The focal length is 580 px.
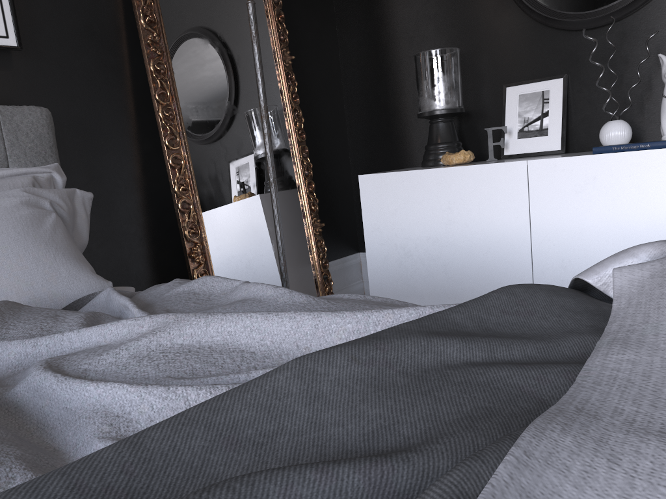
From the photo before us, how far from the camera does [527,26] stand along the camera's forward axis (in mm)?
3060

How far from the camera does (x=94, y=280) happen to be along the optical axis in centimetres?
168

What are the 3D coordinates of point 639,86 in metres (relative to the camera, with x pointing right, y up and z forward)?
(1.48, 0.85, 2.80)

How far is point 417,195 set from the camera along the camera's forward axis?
2.93 metres

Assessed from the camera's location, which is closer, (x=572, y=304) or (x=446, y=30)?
(x=572, y=304)

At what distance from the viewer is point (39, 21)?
2320 millimetres

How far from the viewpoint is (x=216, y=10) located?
2.94 metres

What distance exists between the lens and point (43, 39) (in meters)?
2.33

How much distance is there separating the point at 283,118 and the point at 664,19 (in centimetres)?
194

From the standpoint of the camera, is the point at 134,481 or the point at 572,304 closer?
the point at 134,481

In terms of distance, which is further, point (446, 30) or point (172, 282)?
point (446, 30)

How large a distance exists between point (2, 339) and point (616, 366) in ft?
3.38

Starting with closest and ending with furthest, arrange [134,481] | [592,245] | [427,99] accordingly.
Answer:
[134,481], [592,245], [427,99]

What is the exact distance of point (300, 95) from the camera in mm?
3544

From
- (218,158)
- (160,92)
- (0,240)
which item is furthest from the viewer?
(218,158)

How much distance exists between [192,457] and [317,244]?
2.90 meters

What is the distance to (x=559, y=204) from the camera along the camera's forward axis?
2501 mm

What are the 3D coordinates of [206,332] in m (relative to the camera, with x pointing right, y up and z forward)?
(-0.21, -0.12, 0.94)

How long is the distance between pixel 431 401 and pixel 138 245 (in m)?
2.34

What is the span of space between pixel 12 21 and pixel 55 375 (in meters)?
1.95

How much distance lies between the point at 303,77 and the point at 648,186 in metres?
2.09

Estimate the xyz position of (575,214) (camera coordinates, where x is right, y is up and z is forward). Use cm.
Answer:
(104, 20, 247)

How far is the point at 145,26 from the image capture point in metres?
2.60
